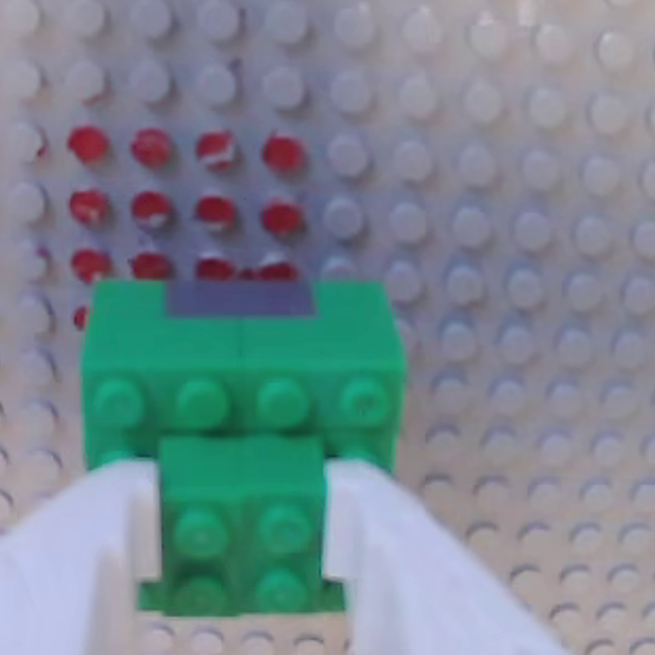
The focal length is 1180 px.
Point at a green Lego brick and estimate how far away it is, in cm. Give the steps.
Position in the image: (245, 496)
Edges: (162, 526), (322, 526)
Size in pixels = 322 - 162 = 160 px
Physical size ≈ 1.6 cm
Distance = focal length * physical size / size in pixels = 1180 * 1.6 / 160 = 11.8 cm
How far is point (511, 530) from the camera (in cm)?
16.6
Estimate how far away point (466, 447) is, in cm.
16.1
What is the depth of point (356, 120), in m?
0.14
